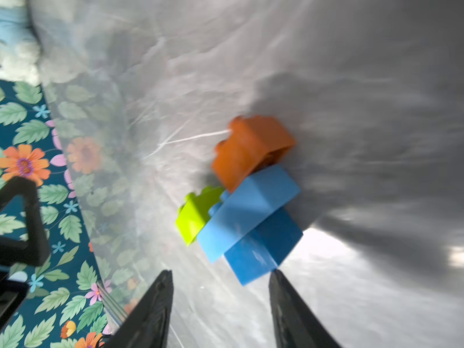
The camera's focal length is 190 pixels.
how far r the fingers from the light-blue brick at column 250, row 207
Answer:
3.8 centimetres
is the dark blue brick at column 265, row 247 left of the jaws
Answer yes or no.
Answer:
No
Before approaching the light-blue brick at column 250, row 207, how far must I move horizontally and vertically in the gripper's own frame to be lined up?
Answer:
1.6 centimetres right, 3.2 centimetres up
